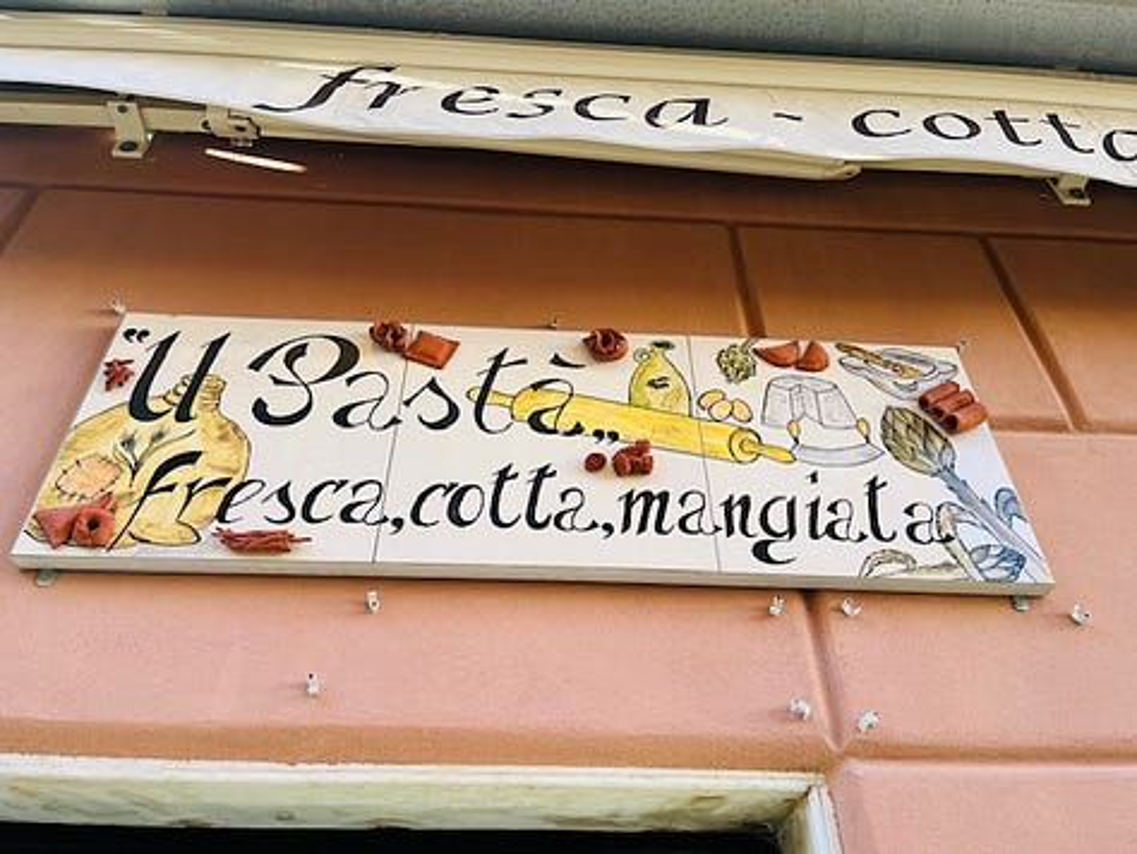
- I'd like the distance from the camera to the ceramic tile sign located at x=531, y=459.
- approx. 1.98 m
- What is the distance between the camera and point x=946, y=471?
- approx. 2.04 m
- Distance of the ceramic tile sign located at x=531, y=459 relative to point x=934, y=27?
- approx. 0.92 m
